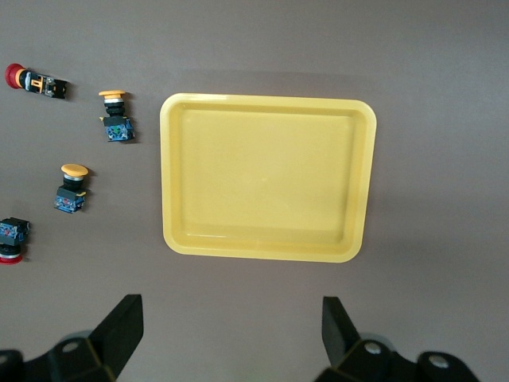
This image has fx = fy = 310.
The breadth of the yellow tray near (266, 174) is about 13.2 in.
